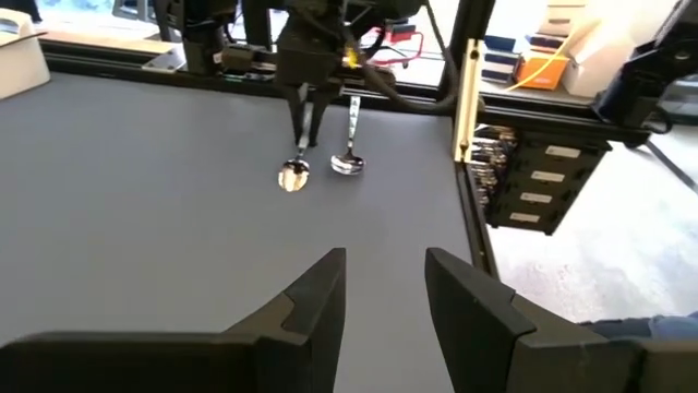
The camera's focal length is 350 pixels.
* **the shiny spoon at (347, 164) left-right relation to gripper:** Left
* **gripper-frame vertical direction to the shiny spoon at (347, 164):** Down
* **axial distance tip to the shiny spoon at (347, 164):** 27 cm
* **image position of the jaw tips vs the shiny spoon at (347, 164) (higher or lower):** Lower
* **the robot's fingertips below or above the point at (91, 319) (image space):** Above
